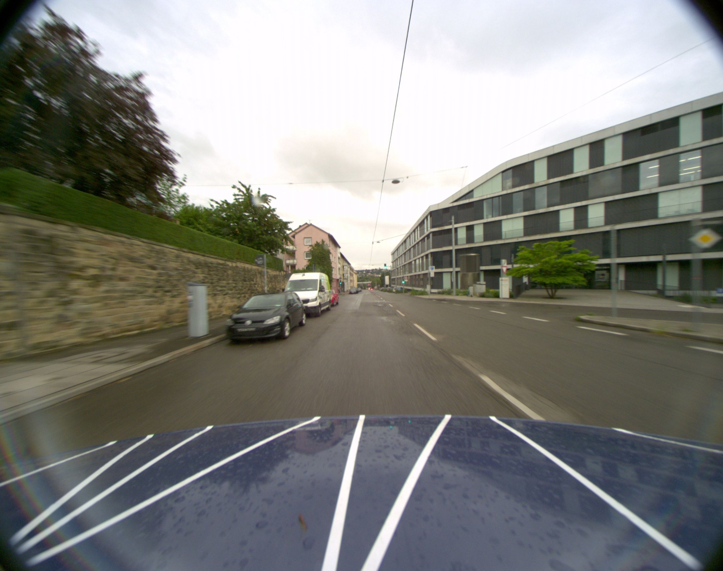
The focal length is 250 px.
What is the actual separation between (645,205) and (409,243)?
151ft

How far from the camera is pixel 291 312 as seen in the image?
8.54 meters

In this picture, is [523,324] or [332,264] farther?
[332,264]

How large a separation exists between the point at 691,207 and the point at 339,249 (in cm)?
5511

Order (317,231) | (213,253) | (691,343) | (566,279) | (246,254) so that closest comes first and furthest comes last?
(691,343)
(213,253)
(246,254)
(566,279)
(317,231)

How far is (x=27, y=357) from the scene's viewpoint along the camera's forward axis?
5.54 metres

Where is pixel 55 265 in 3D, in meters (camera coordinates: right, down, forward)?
(-7.57, -0.56, 6.26)

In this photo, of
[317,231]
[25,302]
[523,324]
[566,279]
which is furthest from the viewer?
[317,231]

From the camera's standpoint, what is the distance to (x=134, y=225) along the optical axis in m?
8.87

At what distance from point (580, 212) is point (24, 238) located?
43.5 m

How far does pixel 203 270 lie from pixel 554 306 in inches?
945

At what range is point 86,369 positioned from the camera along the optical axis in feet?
17.1

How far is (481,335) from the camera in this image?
29.5 ft

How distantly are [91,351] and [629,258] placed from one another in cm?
4137

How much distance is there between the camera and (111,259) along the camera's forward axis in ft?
25.1

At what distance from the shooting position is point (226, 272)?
550 inches

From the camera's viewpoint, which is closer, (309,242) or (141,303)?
(141,303)

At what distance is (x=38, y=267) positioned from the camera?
5.90 metres

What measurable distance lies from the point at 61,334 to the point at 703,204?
149ft

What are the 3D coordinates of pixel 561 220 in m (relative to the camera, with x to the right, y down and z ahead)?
(25.38, -8.66, 32.39)

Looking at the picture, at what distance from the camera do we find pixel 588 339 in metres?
8.01

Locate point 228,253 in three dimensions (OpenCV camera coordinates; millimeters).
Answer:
(-7797, -2018, 14663)
